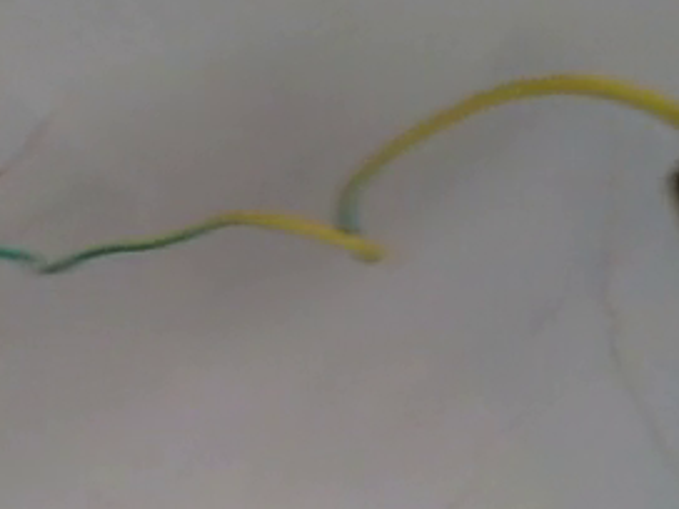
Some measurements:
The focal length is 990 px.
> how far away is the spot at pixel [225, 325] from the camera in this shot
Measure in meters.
0.356 m, roughly.
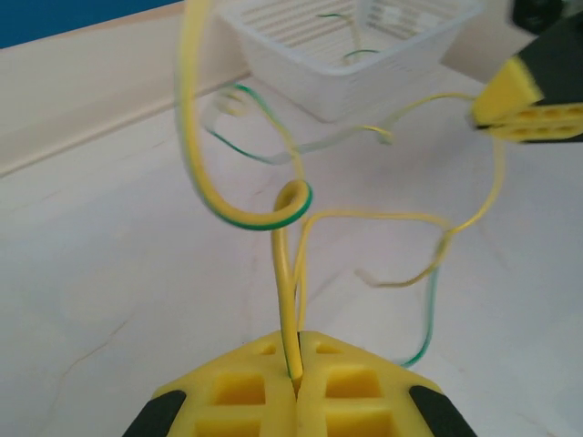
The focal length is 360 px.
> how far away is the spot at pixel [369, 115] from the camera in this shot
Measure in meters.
0.537 m, roughly.
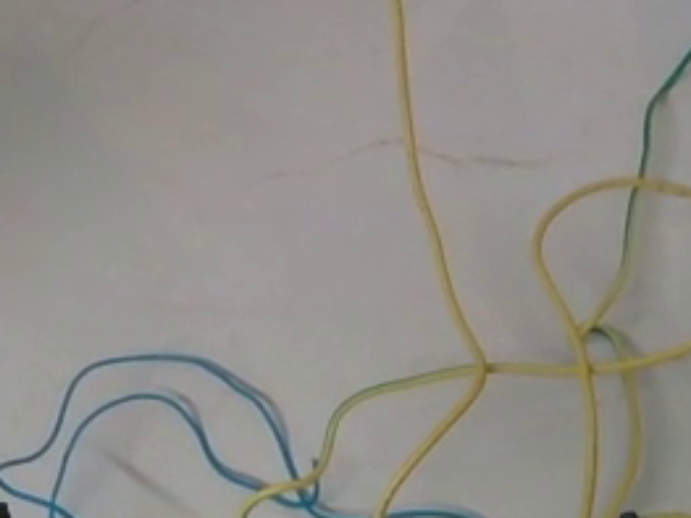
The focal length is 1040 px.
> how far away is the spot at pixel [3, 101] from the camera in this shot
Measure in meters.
0.557 m, roughly.
